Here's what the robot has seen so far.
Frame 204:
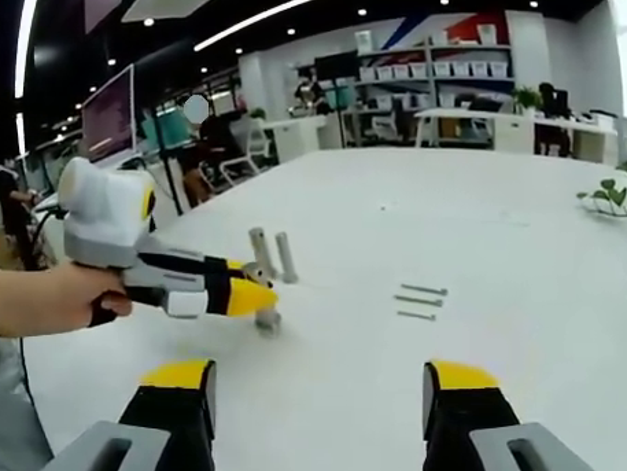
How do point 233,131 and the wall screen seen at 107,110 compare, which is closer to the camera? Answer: The wall screen seen at 107,110.
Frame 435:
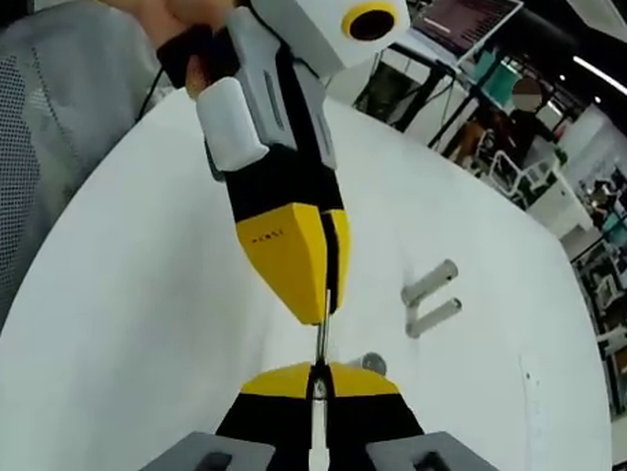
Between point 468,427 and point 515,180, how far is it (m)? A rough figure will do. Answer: Roughly 2.3 m.
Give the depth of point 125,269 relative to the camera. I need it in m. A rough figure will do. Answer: Roughly 0.2 m.
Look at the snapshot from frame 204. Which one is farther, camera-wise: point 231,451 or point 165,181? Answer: Point 165,181.
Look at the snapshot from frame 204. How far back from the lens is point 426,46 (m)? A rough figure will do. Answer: Roughly 4.1 m.
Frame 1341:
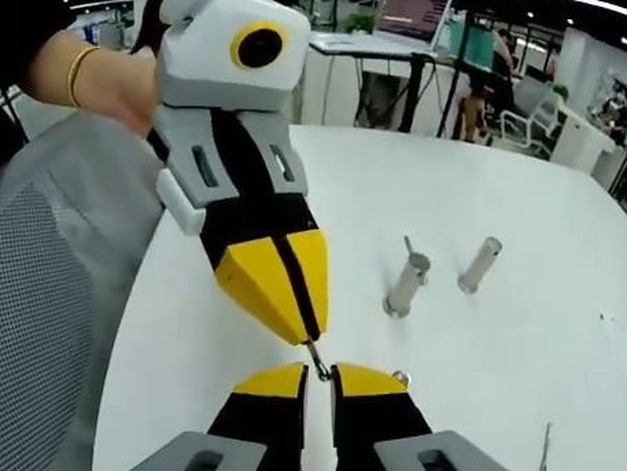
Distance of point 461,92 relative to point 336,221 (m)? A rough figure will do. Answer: Roughly 2.1 m.
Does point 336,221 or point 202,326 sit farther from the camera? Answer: Point 336,221.
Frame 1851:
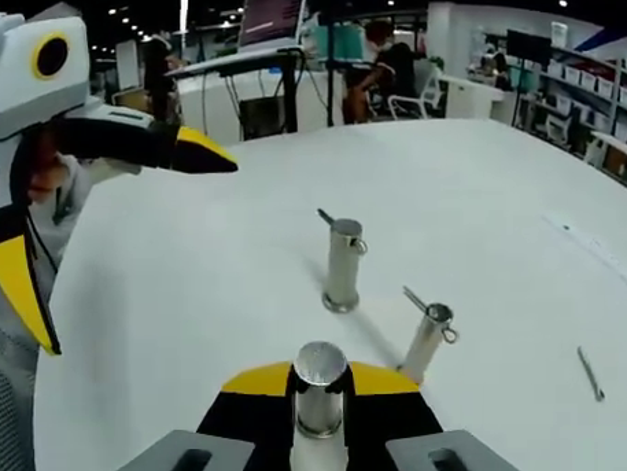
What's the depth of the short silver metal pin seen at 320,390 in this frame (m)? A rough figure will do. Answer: Roughly 0.1 m.
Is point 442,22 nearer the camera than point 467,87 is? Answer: No.
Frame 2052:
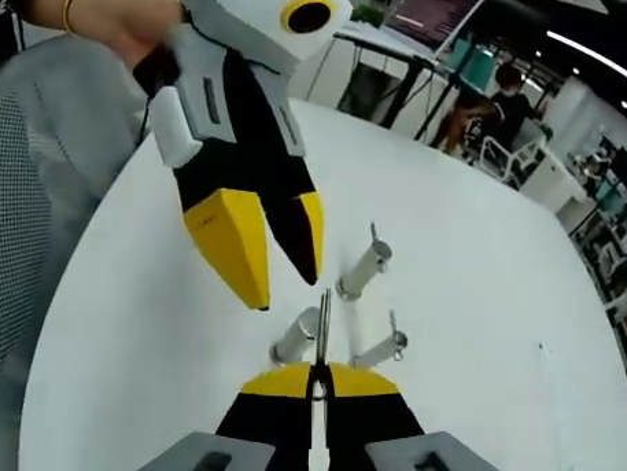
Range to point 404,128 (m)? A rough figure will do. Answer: Roughly 2.0 m.
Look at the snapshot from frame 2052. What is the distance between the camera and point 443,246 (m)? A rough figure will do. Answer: Roughly 0.4 m.
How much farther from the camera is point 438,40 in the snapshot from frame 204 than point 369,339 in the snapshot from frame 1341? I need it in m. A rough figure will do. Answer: 3.7 m.
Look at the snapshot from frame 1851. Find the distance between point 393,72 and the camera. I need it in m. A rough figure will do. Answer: Roughly 2.0 m.
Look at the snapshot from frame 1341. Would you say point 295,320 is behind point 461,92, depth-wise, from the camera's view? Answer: No.
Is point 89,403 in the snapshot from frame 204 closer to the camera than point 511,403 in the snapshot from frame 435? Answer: Yes.
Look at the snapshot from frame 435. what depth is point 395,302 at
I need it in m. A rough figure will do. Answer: Roughly 0.3 m.
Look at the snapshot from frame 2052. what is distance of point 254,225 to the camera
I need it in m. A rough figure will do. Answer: Roughly 0.1 m.
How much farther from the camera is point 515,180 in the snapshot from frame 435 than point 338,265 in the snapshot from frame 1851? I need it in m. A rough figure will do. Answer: 1.7 m.
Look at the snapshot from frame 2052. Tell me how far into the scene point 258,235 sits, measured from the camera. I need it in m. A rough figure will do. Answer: Roughly 0.1 m.
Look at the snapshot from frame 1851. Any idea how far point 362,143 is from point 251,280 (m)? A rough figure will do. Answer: Roughly 0.4 m.
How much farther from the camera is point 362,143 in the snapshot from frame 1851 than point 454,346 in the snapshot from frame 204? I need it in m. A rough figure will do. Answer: 0.3 m.
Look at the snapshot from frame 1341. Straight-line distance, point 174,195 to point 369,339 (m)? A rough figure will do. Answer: Roughly 0.2 m.
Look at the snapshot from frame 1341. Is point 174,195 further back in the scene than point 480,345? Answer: No.
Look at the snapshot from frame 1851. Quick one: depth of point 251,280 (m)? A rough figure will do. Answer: Roughly 0.2 m.
